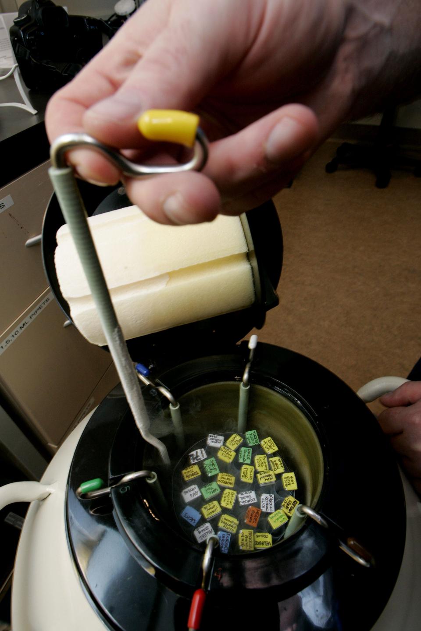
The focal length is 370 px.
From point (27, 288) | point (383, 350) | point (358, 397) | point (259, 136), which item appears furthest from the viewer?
point (383, 350)

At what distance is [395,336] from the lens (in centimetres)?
140

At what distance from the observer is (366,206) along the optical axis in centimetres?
202

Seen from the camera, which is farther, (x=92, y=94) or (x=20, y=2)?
(x=20, y=2)

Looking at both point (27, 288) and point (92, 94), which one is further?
point (27, 288)

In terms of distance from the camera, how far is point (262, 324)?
0.57 meters

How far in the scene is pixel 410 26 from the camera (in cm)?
49

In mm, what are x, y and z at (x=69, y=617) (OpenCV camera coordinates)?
(-149, 319, 395)

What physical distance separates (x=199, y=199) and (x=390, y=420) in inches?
19.0

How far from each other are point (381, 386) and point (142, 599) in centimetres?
41

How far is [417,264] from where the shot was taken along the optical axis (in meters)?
1.67

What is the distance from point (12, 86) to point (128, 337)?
96cm

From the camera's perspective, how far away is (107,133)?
0.24m

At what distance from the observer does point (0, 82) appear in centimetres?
105

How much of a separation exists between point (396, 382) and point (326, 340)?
33.9 inches

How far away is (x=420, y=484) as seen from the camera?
0.48 metres

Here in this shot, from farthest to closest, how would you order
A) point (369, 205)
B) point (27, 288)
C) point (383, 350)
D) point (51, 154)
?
point (369, 205) > point (383, 350) > point (27, 288) > point (51, 154)

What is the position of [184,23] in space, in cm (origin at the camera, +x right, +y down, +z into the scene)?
(-2, -23, 30)

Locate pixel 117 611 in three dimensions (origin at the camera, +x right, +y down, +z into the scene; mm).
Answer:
(-91, 291, 368)

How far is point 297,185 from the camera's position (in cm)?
222

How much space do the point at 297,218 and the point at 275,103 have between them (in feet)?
5.17

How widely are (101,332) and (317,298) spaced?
4.14ft

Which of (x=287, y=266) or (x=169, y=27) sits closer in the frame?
(x=169, y=27)
